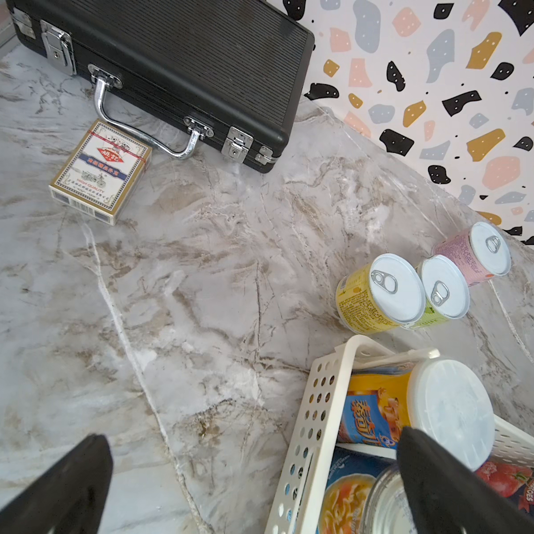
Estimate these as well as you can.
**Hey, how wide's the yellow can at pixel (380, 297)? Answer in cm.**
9.5 cm

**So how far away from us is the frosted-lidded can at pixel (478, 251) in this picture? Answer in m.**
0.399 m

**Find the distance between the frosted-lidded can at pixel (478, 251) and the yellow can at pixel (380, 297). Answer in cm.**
19.6 cm

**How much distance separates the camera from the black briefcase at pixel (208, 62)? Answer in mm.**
325 mm

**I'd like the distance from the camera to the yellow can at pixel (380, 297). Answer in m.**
0.311 m

